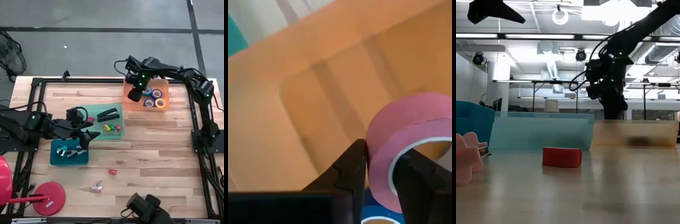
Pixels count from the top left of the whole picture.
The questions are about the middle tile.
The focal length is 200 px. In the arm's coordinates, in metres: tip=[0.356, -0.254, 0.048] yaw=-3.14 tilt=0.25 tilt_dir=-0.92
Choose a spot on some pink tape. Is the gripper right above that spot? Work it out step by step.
Pink tape: pixel (431, 134)
Spot straight below the gripper: (379, 146)
Error right in the picture ≈ 0.023 m
Error up in the picture ≈ 0.013 m
Picture right, in the arm's axes = (cos(yaw), sin(yaw)) = (cos(-3.14), sin(-3.14)) = (-1.000, -0.002)
Picture up, in the arm's axes = (-sin(yaw), cos(yaw)) = (0.002, -1.000)
Move = error right · picture right + error up · picture up = 0.023 · (-1.000, -0.002) + 0.013 · (0.002, -1.000) = (-0.023, -0.013) m
Target = tip + move = (0.356, -0.254) + (-0.023, -0.013) = (0.333, -0.267) m
Length of the move = √((-0.023)² + (-0.013)²) = 0.026 m
Lined up (within 0.02 m)? 0.026 ≥ 0.02, so no
